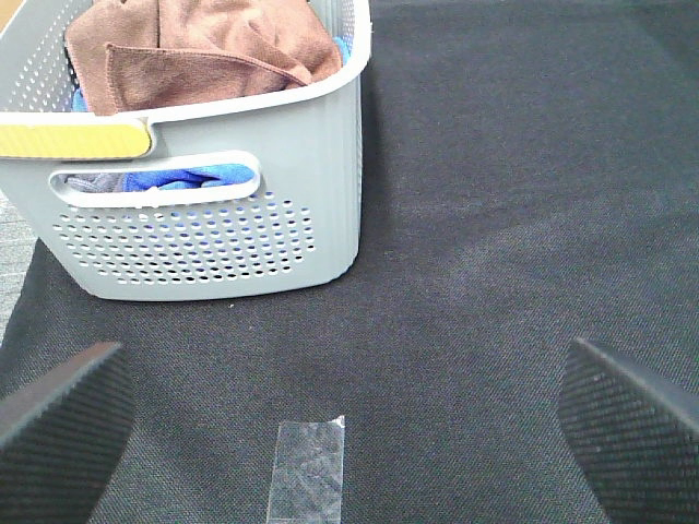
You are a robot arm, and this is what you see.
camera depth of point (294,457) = 0.350 m
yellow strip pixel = (72,139)
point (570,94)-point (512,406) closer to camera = point (512,406)
